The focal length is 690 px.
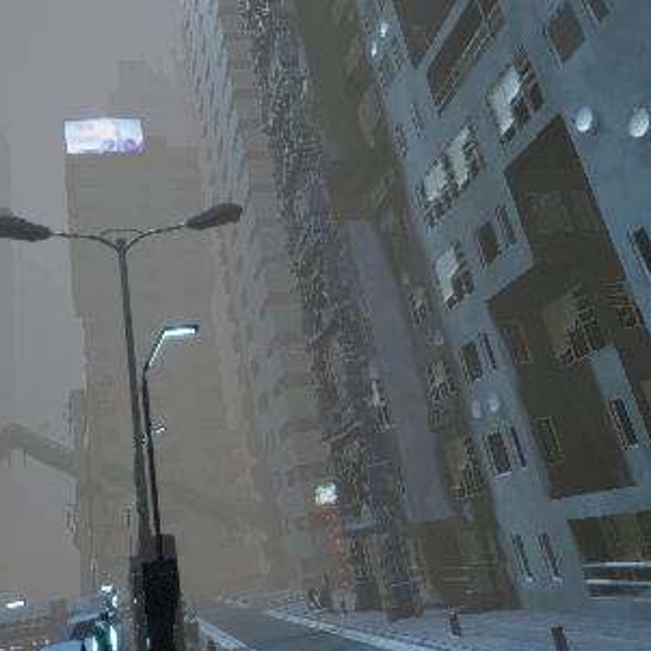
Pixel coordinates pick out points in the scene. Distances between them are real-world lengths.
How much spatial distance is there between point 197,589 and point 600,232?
6053 cm

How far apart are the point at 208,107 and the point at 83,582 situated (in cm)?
4384

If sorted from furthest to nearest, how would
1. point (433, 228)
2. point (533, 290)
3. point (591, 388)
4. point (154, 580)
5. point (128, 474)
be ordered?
point (128, 474), point (433, 228), point (533, 290), point (591, 388), point (154, 580)

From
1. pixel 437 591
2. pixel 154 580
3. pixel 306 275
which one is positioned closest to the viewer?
pixel 154 580

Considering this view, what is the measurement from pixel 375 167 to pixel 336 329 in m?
7.36

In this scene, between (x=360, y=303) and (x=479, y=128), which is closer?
(x=479, y=128)

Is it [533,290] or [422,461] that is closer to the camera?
[533,290]

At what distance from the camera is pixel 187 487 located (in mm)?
62110

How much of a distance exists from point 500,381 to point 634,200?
7909mm

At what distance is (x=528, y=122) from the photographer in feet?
63.2

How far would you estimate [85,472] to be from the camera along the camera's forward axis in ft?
190

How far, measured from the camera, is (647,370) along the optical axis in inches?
777

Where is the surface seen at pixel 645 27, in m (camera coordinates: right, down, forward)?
(6.85, -6.53, 15.07)

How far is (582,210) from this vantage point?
21.2 metres

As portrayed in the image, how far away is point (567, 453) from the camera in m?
21.7

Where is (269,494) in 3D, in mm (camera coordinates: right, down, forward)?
(-4749, 12949, 56624)

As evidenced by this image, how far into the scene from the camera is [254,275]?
178 feet

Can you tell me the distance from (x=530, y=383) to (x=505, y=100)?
855 centimetres

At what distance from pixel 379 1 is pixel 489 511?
64.5 feet

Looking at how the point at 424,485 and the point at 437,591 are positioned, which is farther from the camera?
the point at 437,591

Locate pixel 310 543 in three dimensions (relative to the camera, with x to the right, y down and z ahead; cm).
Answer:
(-123, 1344, 4589)

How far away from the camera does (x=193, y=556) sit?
71070 millimetres

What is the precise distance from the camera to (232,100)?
184 feet
